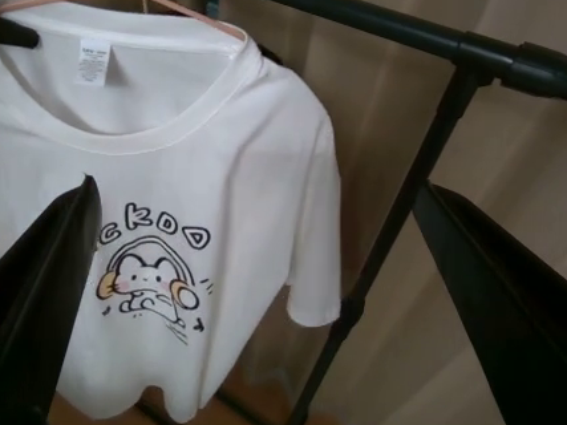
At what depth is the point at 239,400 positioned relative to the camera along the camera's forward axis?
121.8 cm

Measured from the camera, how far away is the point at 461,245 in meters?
0.128

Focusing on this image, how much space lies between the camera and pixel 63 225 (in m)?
0.114

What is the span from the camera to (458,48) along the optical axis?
1.143 ft

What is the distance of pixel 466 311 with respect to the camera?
0.134 meters

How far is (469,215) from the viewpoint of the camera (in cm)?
13.5

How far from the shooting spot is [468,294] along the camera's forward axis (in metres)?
0.132
